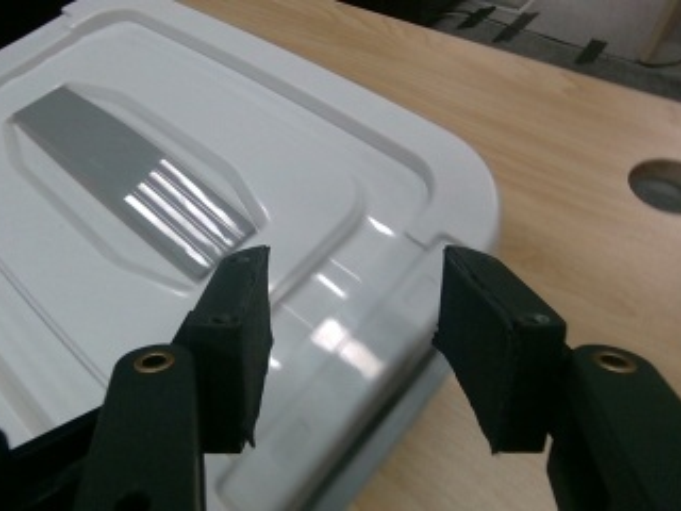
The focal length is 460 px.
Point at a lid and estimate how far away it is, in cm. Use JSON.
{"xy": [28, 282], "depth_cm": 22.3}
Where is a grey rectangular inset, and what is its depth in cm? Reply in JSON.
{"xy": [113, 156], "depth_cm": 26.5}
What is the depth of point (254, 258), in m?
0.097
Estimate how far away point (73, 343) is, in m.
0.203
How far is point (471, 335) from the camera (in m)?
0.086
